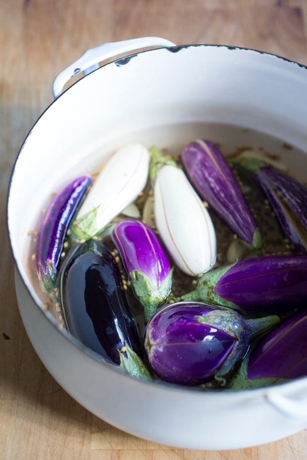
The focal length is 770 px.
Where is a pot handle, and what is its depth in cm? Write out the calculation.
Pixel: (102, 55)
Endpoints: (54, 80), (165, 38)
Size in the image = √((165 - 54)² + (80 - 38)²) = 119 px
Real size ≈ 9.3 cm
Depth = focal length × real size / size in the image = 770 × 9.3 / 119 = 60.2 cm
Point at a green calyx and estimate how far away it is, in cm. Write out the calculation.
Pixel: (209, 289)
Endpoints: (180, 299), (234, 264)
Size in the image = √((234 - 180)² + (299 - 264)²) = 64 px
Real size ≈ 5.0 cm
Depth = focal length × real size / size in the image = 770 × 5.0 / 64 = 60.2 cm
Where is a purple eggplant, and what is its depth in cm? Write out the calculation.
Pixel: (99, 306)
Endpoints: (73, 245), (141, 377)
Size in the image = √((141 - 73)² + (377 - 245)²) = 148 px
Real size ≈ 11.1 cm
Depth = focal length × real size / size in the image = 770 × 11.1 / 148 = 57.8 cm
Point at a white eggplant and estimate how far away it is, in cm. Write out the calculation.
Pixel: (183, 222)
Endpoints: (164, 165), (201, 272)
Size in the image = √((201 - 164)² + (272 - 165)²) = 113 px
Real size ≈ 9.3 cm
Depth = focal length × real size / size in the image = 770 × 9.3 / 113 = 63.4 cm
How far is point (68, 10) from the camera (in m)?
0.790
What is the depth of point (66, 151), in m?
0.665
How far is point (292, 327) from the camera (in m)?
0.558
